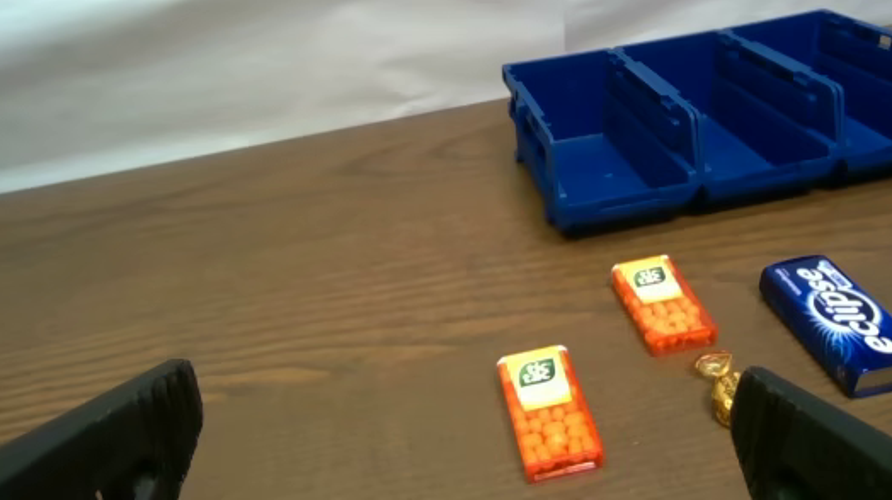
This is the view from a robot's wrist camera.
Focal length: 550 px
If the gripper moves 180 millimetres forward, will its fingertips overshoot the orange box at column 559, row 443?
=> yes
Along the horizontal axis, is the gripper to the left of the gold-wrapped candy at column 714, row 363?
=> yes
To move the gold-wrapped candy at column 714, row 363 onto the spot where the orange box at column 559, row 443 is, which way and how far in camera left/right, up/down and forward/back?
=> left: 85 millimetres, down: 27 millimetres, back: 29 millimetres
